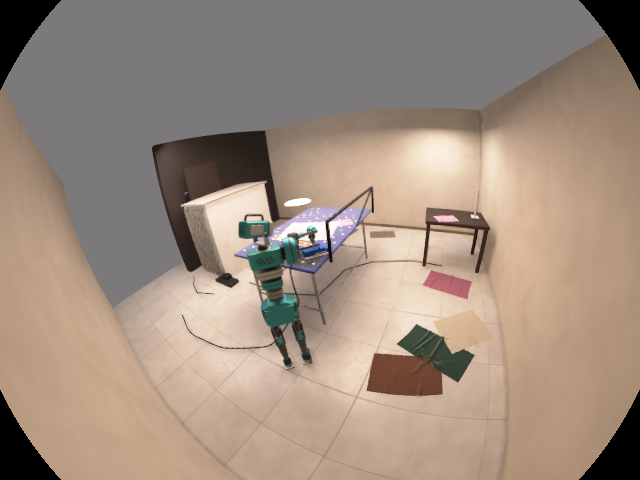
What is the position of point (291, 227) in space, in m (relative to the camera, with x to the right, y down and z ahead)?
(-0.392, -0.172, 2.904)

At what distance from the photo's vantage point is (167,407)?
4.065 feet

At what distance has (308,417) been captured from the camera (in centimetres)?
131.6

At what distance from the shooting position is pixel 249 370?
179.0 cm

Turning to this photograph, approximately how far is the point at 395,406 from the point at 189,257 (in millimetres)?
4180

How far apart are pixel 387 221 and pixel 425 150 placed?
5.914ft

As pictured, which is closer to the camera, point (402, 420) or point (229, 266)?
point (402, 420)

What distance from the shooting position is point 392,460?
86.5 cm

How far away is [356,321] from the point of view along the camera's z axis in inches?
90.66

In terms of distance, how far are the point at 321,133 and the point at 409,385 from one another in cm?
486.2

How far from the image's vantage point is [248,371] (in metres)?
1.778

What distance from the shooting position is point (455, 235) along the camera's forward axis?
387.4 centimetres

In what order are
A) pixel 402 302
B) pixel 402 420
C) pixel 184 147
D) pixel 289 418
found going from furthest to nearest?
pixel 184 147 → pixel 402 302 → pixel 289 418 → pixel 402 420

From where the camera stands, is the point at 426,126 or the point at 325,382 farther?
the point at 426,126

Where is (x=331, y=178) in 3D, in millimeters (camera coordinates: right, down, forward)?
(271, -1449, 4869)

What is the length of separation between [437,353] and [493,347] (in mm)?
674

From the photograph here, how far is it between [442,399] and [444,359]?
0.443 metres

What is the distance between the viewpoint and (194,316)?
2.572 meters

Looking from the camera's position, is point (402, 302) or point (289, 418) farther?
point (402, 302)

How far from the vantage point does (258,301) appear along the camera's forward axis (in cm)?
282.8

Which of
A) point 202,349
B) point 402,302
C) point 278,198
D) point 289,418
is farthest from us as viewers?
point 278,198

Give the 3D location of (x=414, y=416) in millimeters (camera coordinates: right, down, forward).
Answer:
(755, 1410, 1166)

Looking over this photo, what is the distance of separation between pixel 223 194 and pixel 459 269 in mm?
4041
